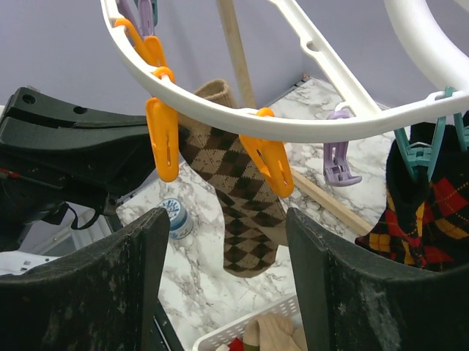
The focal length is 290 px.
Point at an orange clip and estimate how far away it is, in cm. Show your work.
Location: (267, 153)
Edges: (259, 169), (285, 151)
Apparent size = sqrt((285 - 259)^2 + (169 - 151)^2) = 32 px
Real size: about 2.2 cm
Distance = focal length * real size / apparent size = 290 * 2.2 / 32 = 19.9 cm
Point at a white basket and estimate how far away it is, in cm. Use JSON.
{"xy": [286, 306], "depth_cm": 44.7}
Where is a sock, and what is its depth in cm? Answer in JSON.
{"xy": [214, 153], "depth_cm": 22.4}
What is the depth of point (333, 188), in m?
0.629
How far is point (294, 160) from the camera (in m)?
0.703
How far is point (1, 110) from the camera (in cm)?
21.0
